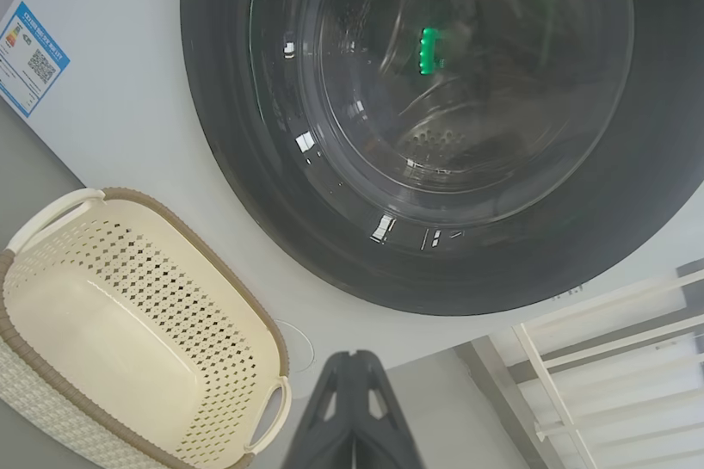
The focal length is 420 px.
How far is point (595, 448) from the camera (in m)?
1.820
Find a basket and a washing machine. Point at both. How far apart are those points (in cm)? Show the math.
Basket: pixel (126, 343), depth ≈ 50.2 cm
Washing machine: pixel (447, 157), depth ≈ 44.2 cm
Offset in the image plane ≈ 42.6 cm
Depth offset = 50.2 - 44.2 = 6.0 cm
Straight-line distance = √(offset in the image plane² + depth offset²) = √(42.6² + 6.0²) = 43.0 cm
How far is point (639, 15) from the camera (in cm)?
31.2
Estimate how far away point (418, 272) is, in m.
0.447
